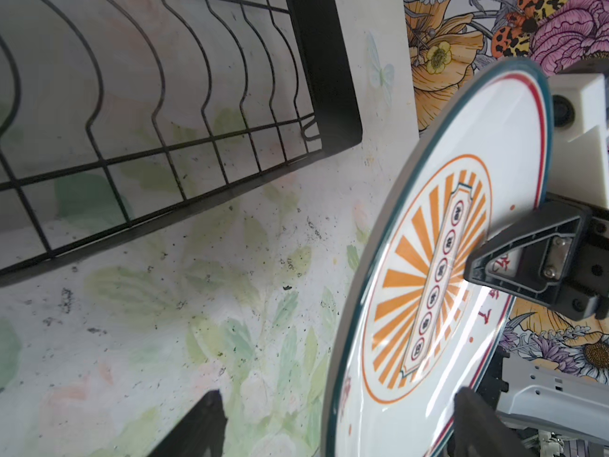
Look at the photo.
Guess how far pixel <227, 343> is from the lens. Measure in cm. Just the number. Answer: 25.7
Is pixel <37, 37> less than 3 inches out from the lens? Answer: No
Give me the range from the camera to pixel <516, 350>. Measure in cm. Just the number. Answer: 67.9
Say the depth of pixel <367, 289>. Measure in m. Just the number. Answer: 0.082
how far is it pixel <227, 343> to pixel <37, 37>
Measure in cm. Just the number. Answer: 20.8
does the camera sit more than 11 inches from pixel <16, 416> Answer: No
